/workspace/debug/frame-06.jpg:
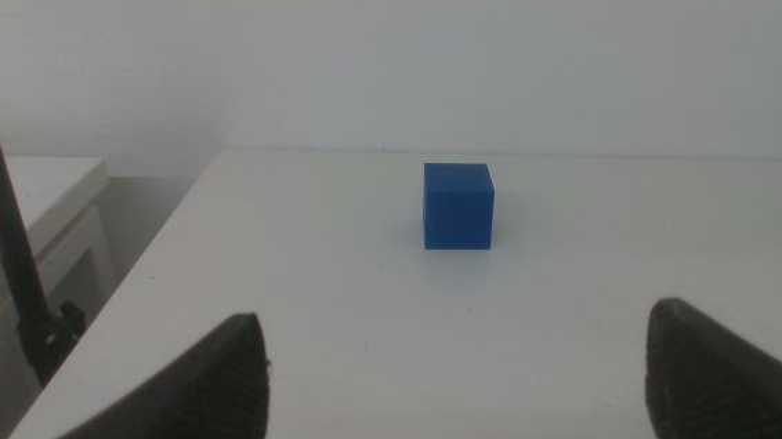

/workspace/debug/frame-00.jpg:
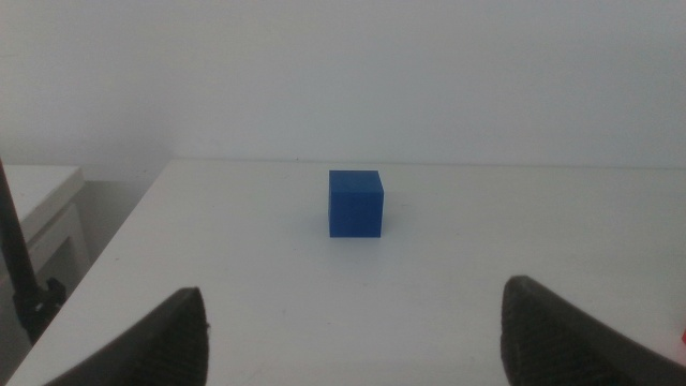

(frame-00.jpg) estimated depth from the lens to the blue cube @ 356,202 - 470 millimeters.
